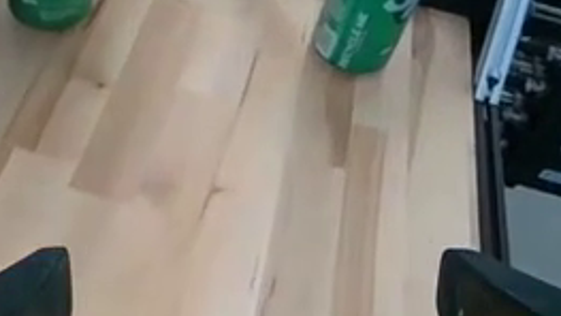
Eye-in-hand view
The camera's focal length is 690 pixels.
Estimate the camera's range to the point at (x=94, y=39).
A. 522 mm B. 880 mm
A.
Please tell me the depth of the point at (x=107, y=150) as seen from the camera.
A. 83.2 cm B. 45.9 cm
B.
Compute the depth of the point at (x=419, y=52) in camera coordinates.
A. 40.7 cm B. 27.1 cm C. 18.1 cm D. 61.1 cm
D.
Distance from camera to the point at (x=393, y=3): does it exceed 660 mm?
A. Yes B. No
B.
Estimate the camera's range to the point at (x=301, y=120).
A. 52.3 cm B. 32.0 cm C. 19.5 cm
A.
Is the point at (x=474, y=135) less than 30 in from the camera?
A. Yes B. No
A.
